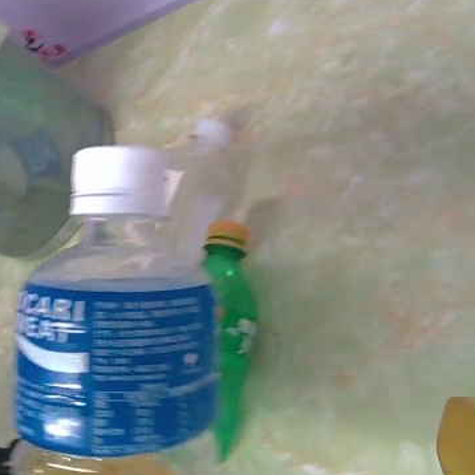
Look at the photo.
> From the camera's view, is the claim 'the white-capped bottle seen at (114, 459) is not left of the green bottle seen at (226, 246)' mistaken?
Yes.
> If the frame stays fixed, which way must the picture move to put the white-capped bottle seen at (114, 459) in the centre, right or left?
Right.
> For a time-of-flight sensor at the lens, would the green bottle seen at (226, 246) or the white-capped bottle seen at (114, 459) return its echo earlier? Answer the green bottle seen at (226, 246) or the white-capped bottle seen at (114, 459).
The white-capped bottle.
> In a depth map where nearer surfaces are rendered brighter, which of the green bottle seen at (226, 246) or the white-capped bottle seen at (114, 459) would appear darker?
The green bottle.
